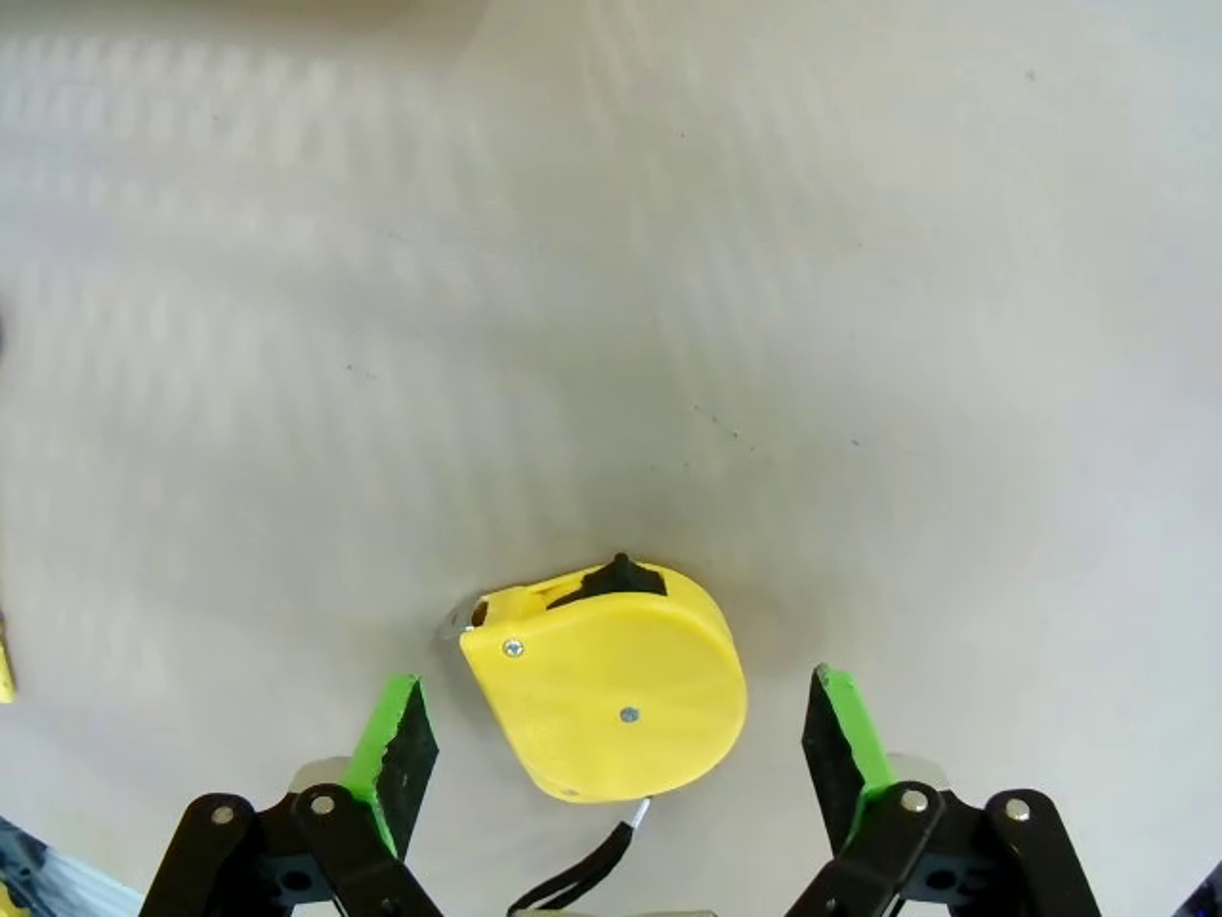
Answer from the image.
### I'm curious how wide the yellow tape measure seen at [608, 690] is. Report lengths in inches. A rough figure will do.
2 inches

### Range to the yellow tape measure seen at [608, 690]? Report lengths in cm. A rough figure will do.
Approximately 15 centimetres.

